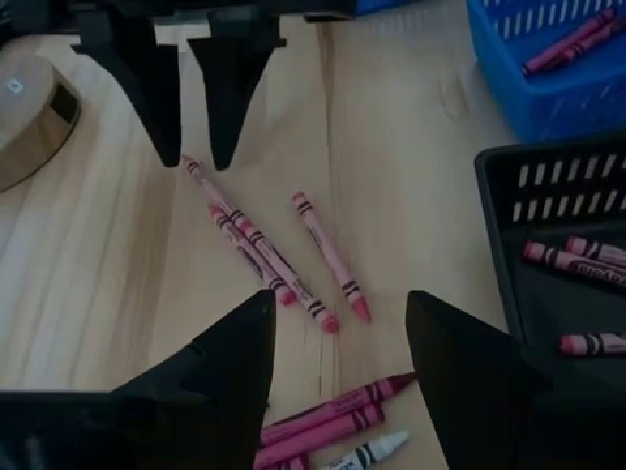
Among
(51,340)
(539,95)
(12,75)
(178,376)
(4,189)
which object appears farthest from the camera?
(12,75)

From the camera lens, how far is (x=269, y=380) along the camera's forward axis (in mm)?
96

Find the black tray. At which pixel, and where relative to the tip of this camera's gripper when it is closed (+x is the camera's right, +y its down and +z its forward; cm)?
(617, 268), offset (12.9, -0.5, 8.2)

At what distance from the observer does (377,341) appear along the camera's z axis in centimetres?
21.2

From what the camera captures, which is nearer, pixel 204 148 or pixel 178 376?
pixel 178 376

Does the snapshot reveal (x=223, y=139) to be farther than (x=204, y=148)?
No

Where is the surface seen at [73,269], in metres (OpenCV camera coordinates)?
(-0.166, 0.024, 0.288)

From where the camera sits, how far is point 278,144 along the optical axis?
0.30m

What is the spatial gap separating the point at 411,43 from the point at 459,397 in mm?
294

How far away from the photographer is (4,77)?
0.38 meters

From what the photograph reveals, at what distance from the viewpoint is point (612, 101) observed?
20.2 centimetres

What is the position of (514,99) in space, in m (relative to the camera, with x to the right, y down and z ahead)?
(0.103, -0.069, 0.217)

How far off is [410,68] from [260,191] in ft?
0.45

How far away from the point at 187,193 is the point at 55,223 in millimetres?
111

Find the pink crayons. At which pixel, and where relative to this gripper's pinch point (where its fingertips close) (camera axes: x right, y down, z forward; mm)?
(279,268), offset (-27, -1, 130)

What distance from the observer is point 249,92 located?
0.774ft

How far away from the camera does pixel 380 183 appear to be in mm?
258

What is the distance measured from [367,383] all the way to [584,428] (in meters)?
0.16

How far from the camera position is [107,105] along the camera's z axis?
37.7cm
